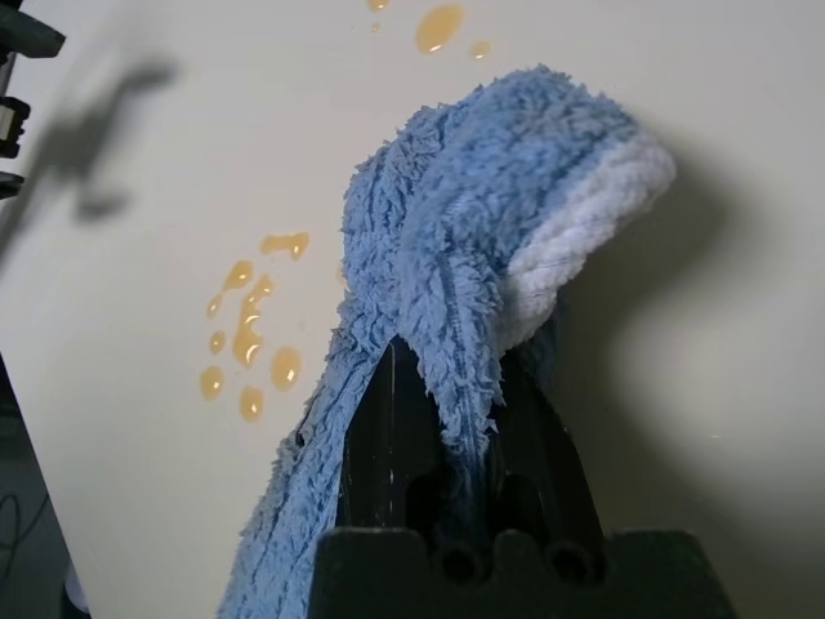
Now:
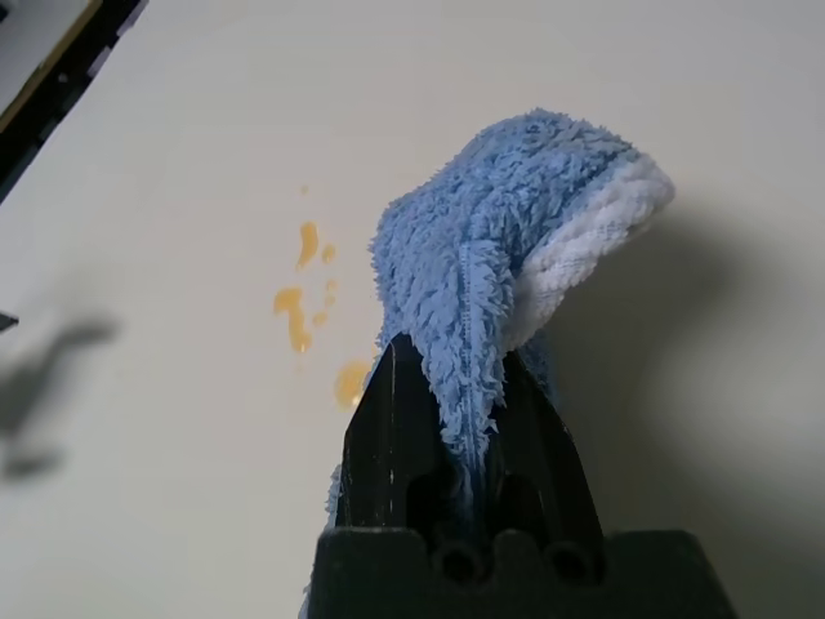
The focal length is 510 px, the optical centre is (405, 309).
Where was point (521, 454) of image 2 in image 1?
on the gripper
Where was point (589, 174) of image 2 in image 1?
moved
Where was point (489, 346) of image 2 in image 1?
moved
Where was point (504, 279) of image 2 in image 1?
moved
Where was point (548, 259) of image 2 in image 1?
moved
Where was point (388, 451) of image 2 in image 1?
on the gripper
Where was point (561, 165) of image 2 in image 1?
moved
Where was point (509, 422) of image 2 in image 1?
on the gripper
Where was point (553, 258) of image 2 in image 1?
moved
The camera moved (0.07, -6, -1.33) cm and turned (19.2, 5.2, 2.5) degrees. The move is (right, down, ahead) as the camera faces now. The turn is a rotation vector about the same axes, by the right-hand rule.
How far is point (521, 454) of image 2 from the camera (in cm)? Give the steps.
In image 1: it moves with the camera, so can't triangulate
Estimated depth ~ 7.9 cm
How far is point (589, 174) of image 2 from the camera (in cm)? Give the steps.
In image 1: it moved, so can't triangulate
Estimated depth ~ 9.4 cm
